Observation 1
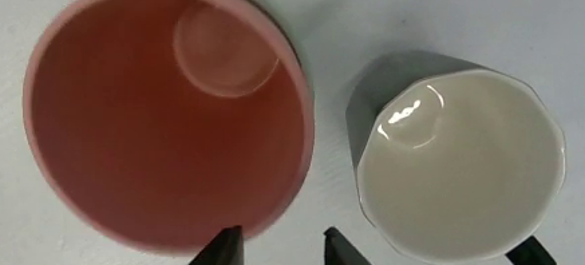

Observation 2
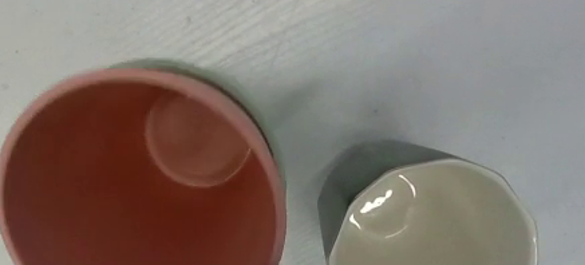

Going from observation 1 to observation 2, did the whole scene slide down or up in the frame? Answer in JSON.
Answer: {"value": "down"}
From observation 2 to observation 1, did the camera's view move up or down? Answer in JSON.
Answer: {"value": "down"}
